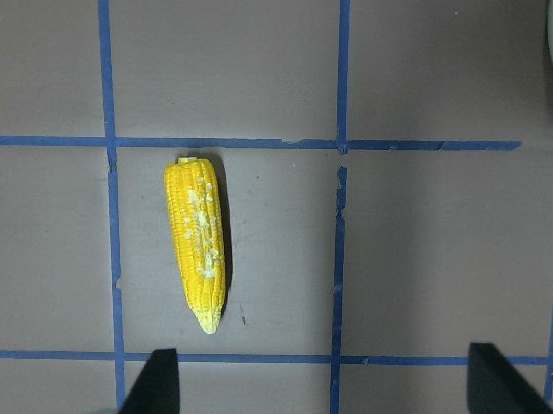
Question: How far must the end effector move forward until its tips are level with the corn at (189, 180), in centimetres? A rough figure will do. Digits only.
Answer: 31

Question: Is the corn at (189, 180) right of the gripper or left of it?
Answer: left

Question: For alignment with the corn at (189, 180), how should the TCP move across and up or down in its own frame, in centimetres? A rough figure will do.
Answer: left 10, up 3

